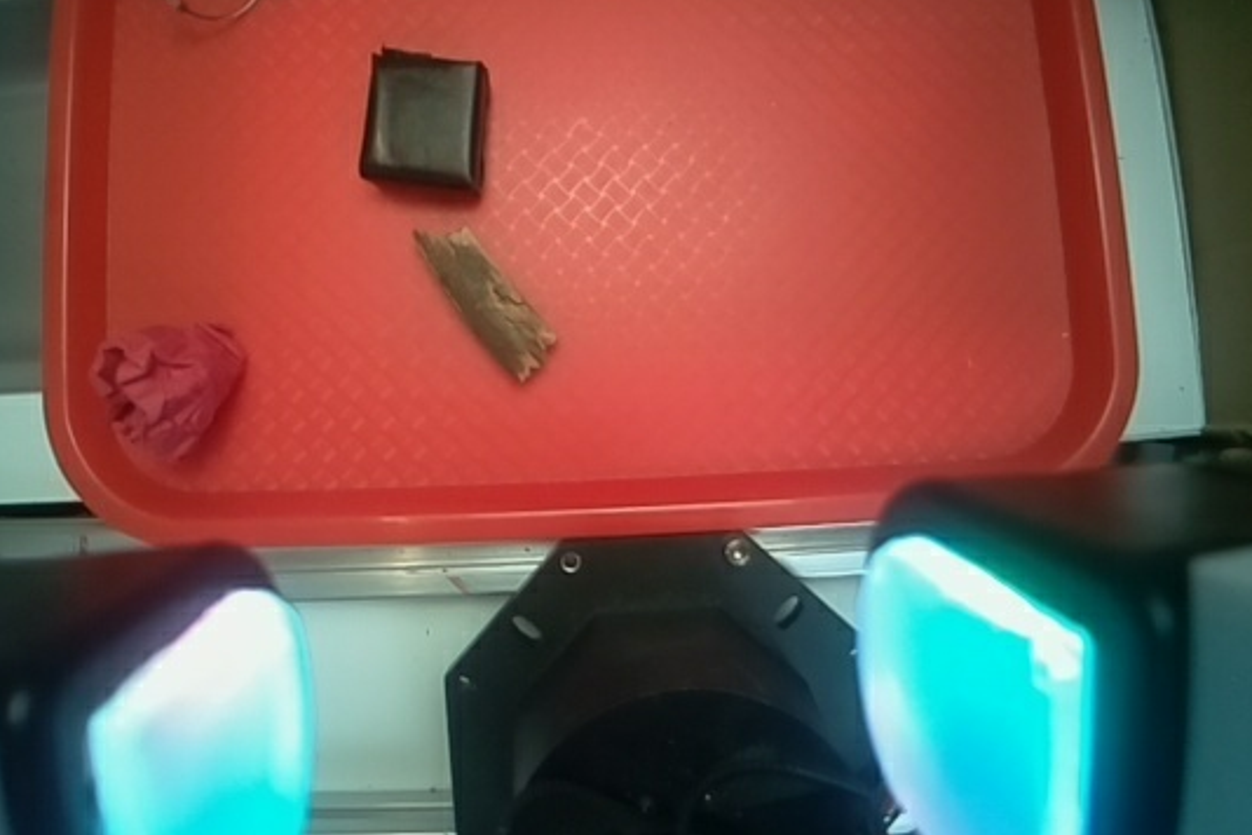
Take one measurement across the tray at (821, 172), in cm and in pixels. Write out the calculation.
Actual size ≈ 40.8 cm
Edges: (50, 172), (1109, 128)
Apparent size = √((1109 - 50)² + (172 - 128)²) = 1060 px
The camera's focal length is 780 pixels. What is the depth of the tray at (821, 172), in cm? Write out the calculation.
Depth = focal length · actual size / apparent size = 780 · 40.8 / 1060 = 30.0 cm
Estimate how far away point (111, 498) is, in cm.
27.2
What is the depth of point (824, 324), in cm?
29.4
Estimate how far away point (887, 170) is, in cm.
30.1
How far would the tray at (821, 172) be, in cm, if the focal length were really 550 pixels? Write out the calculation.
Depth = focal length · actual size / apparent size = 550 · 40.8 / 1060 = 21.2 cm
